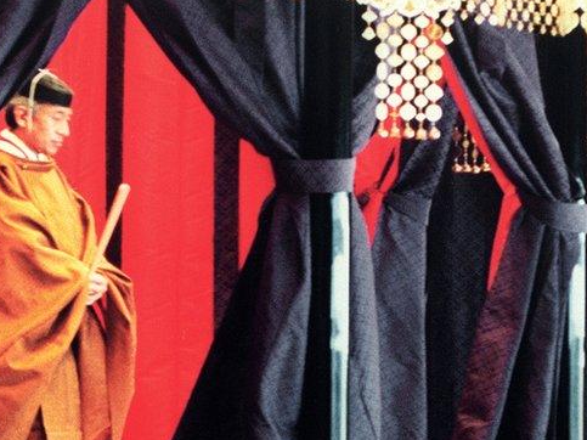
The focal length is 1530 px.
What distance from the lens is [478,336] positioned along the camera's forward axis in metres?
5.34

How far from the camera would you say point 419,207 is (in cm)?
593

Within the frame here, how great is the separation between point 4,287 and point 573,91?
2.06 meters

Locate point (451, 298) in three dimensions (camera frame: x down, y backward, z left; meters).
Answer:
(0.31, -6.04, -0.63)

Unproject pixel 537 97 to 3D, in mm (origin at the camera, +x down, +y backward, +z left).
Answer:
(-416, -5196, -831)

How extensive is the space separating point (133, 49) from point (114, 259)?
0.75 meters

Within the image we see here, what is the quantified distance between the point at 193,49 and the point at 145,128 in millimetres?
774

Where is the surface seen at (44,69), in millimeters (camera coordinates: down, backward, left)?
(-518, -5334, 859)

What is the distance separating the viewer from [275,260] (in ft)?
15.6

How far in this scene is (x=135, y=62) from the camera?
5481 mm

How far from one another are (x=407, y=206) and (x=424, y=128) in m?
0.31

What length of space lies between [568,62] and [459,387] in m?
1.42

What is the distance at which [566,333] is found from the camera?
5.22 metres

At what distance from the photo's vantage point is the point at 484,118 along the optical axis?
5.14 metres

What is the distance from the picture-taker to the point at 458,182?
608cm

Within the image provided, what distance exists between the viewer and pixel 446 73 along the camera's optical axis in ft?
16.9

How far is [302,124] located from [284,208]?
0.87ft

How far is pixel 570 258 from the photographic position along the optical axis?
5.24 meters
